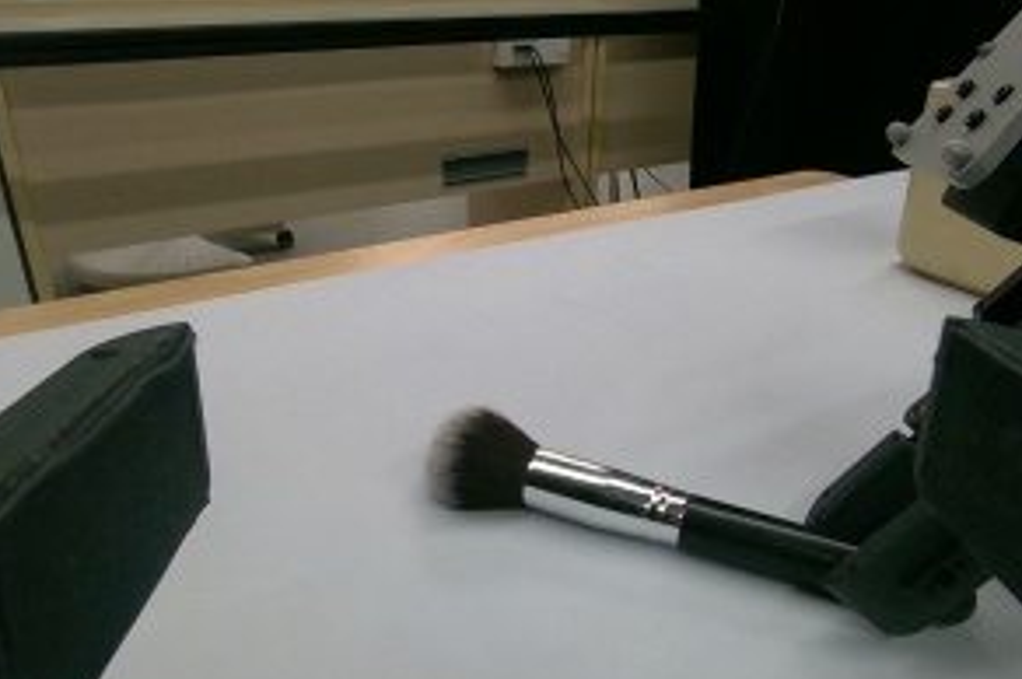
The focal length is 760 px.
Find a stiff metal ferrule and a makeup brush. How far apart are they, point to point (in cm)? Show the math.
Stiff metal ferrule: at (586, 491), depth ≈ 24.4 cm
Makeup brush: at (491, 470), depth ≈ 25.1 cm
Gap across the image ≈ 3.1 cm
Depth gap = 25.1 − 24.4 = 0.7 cm
Straight-line distance = √(gap across the image² + depth gap²) = √(3.1² + 0.7²) = 3.2 cm
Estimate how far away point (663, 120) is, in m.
1.78
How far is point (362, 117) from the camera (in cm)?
147.0
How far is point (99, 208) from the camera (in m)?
1.32
